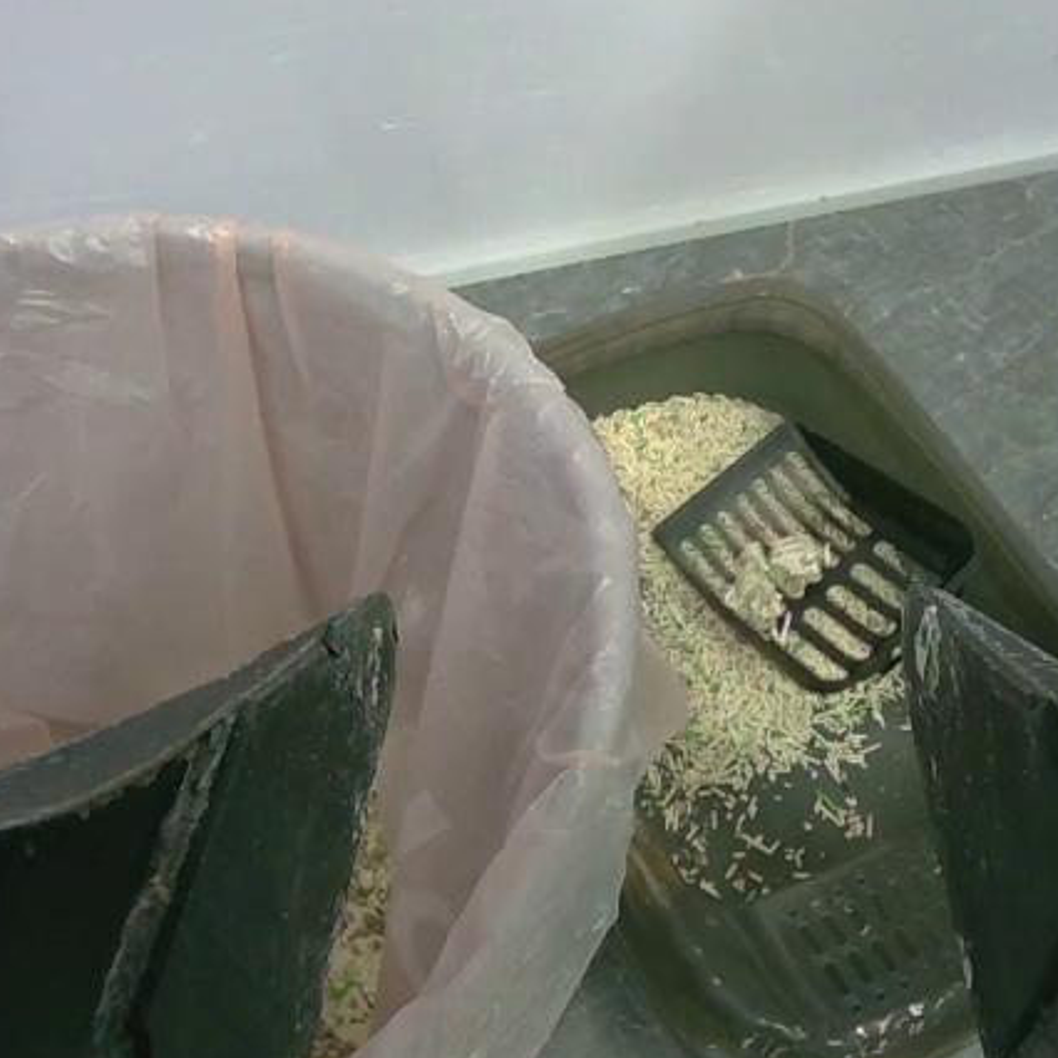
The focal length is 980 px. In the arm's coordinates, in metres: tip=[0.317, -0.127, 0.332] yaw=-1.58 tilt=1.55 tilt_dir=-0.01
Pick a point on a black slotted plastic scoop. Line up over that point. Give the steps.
Black slotted plastic scoop: pixel (798, 485)
Spot straight below the gripper: (632, 758)
Error right in the picture ≈ 0.080 m
Error up in the picture ≈ 0.207 m
Picture right, in the arm's axes = (cos(yaw), sin(yaw)) = (cos(-1.58), sin(-1.58)) = (-0.009, -1.000)
Picture up, in the arm's axes = (-sin(yaw), cos(yaw)) = (1.000, -0.009)
Move = error right × picture right + error up × picture up = 0.080 × (-0.009, -1.000) + 0.207 × (1.000, -0.009) = (0.206, -0.082) m
New position = tip + move = (0.317, -0.127) + (0.206, -0.082) = (0.523, -0.209) m
Length of the move = √(0.206² + (-0.082)²) = 0.222 m
Already lined up (within 0.02 m)? 0.222 ≥ 0.02, so no
